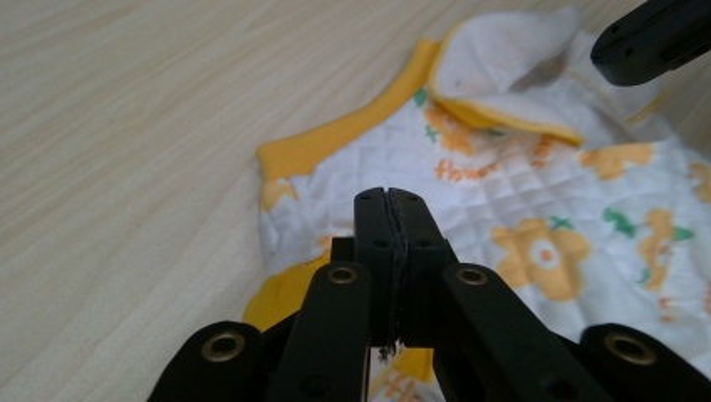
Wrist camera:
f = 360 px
What distance separates the printed fabric at (535, 201) from the camera? (in cm) Format: JSON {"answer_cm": 14.6}
As seen in the photo, which lies farther from the camera: pixel (582, 268) or pixel (114, 198)? Format: JSON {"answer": "pixel (114, 198)"}
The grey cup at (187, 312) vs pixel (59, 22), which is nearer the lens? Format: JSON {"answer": null}
Could you estimate how far pixel (86, 245) is from the camera? (in cm) Format: JSON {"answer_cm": 14.5}
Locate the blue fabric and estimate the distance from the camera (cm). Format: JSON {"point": null, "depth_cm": null}
